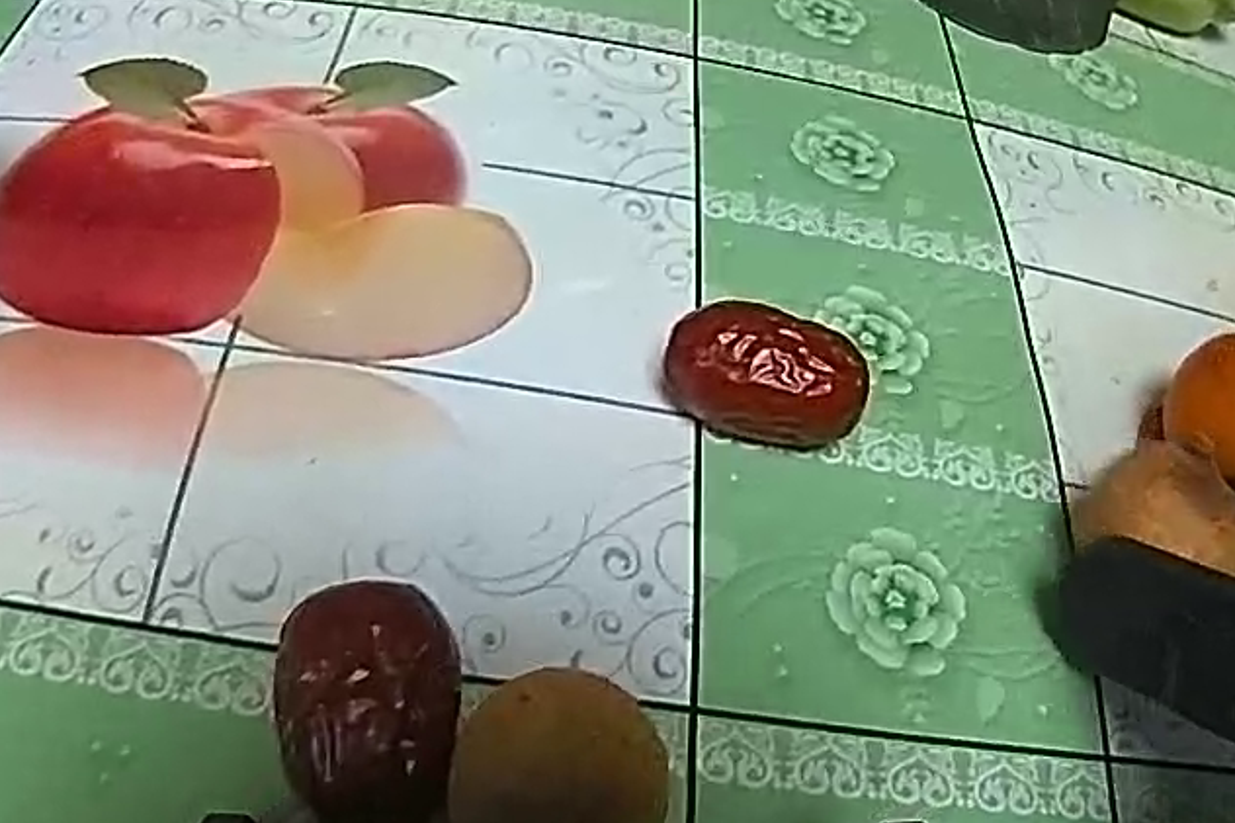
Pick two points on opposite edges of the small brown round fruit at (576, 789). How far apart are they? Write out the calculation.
Real size ~ 2.3 cm
Endpoints: (448, 789), (669, 789)
Apparent size = 669 - 448 = 221 px
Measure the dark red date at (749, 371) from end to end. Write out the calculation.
Real size ~ 2.9 cm
Endpoints: (666, 344), (863, 410)
Apparent size = sqrt((863 - 666)**2 + (410 - 344)**2) = 208 px
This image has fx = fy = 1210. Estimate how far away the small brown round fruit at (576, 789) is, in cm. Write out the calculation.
Distance = focal length * real size / apparent size = 1210 * 2.3 / 221 = 12.6 cm
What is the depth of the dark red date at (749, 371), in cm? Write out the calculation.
Distance = focal length * real size / apparent size = 1210 * 2.9 / 208 = 16.9 cm
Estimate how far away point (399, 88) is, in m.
0.21
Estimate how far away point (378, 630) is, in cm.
12.9
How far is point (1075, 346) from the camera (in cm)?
19.4
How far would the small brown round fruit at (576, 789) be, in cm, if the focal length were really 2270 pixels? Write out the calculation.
Distance = focal length * real size / apparent size = 2270 * 2.3 / 221 = 23.6 cm
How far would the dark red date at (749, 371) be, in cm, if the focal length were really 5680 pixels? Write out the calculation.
Distance = focal length * real size / apparent size = 5680 * 2.9 / 208 = 79.2 cm
